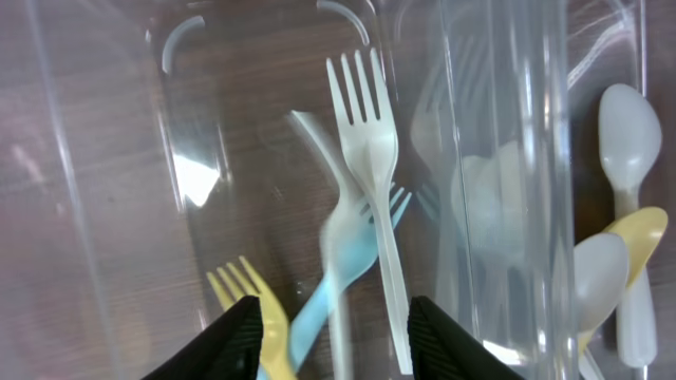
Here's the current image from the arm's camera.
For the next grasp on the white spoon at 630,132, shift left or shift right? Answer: right
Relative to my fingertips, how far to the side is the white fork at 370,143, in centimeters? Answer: right: 1.6 centimeters
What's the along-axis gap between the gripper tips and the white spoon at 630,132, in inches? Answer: 3.9 inches
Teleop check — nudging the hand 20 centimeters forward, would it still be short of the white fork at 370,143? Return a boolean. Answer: false
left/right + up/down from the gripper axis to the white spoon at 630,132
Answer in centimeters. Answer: right: 15.1 centimeters / up: 2.2 centimeters
